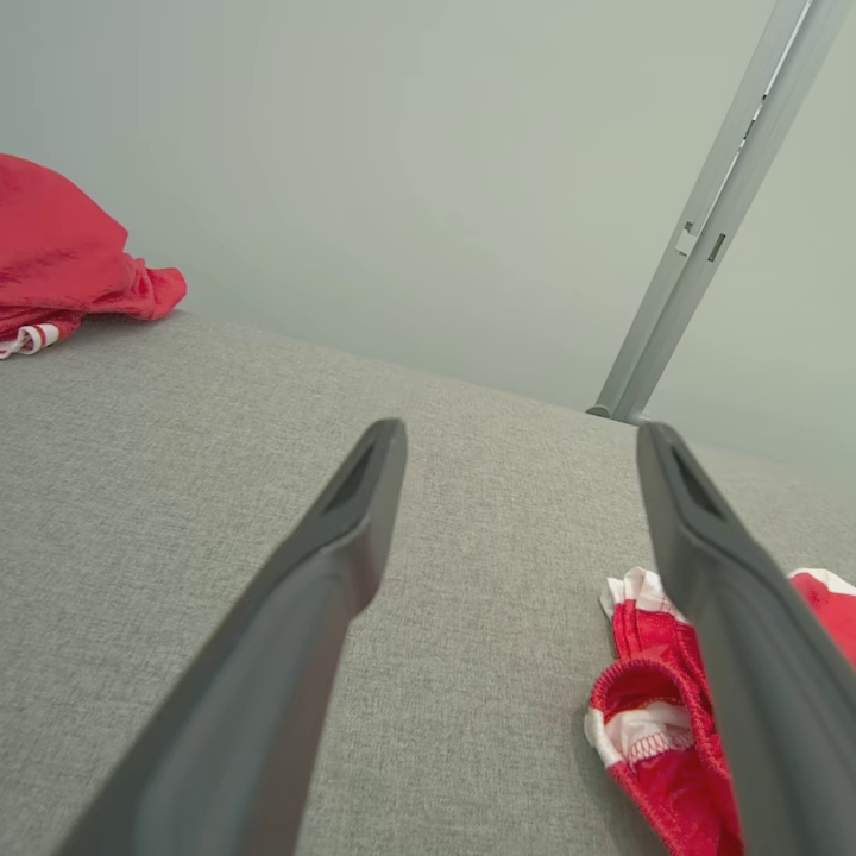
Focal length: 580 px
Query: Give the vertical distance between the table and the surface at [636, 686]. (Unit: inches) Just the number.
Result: 1.0
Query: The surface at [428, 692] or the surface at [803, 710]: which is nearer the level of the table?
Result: surface at [428, 692]
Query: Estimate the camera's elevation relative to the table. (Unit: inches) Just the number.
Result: 8.1
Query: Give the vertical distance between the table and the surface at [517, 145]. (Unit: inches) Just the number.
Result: 5.3
